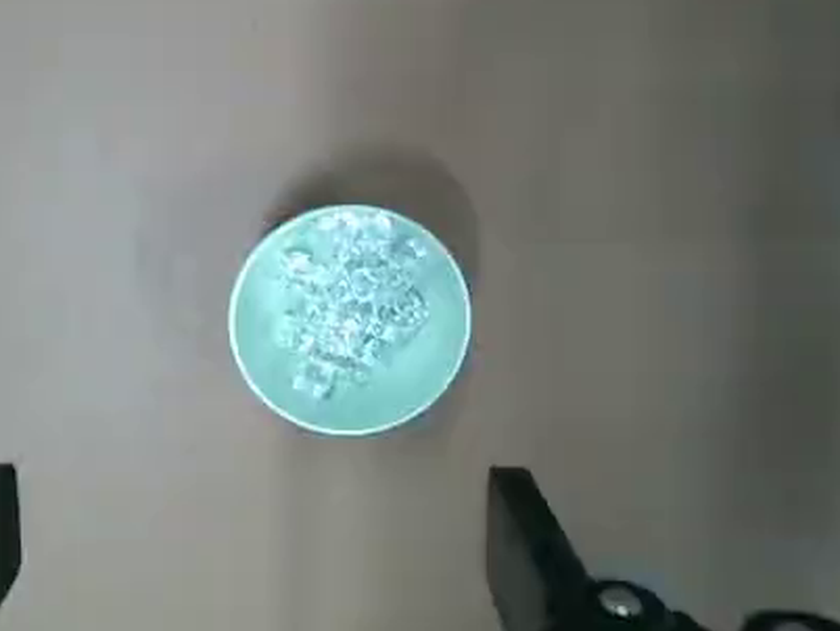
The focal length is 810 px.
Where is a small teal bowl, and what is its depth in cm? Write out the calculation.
Pixel: (425, 366)
Endpoints: (230, 320), (471, 320)
Span in the image = 471 − 230 = 241 px
Real span ≈ 13.5 cm
Distance from the camera = focal length × real span / span in the image = 810 × 13.5 / 241 = 45.4 cm
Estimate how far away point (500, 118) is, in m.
0.48
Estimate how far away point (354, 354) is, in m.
0.49
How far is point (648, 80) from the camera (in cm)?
47.5
